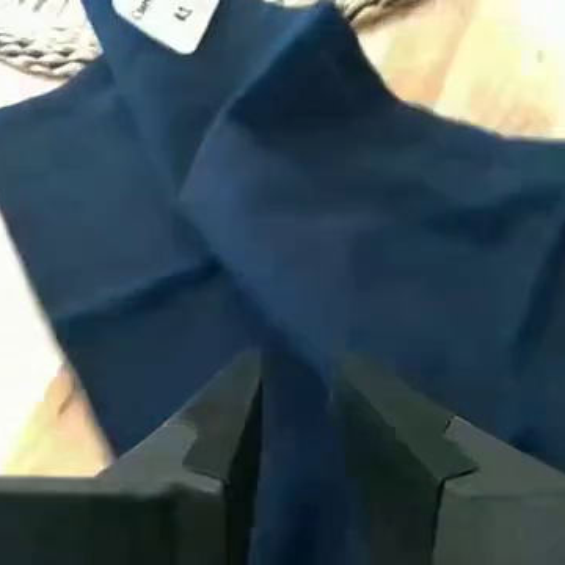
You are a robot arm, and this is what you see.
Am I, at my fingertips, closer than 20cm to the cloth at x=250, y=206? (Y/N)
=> Y
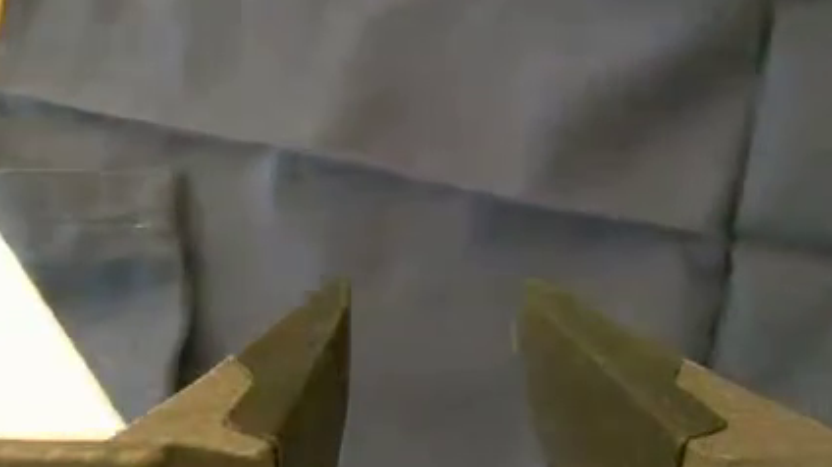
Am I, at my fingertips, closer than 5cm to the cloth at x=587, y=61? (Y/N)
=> N
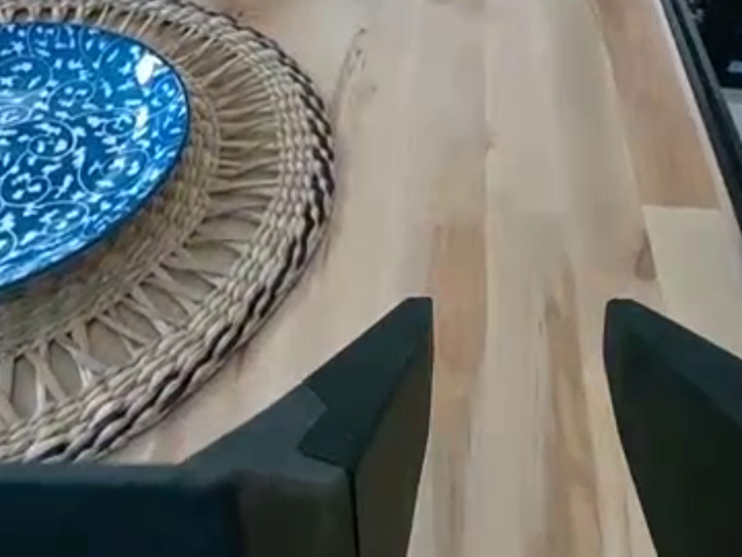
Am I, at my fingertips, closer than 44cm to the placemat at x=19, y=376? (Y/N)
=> Y
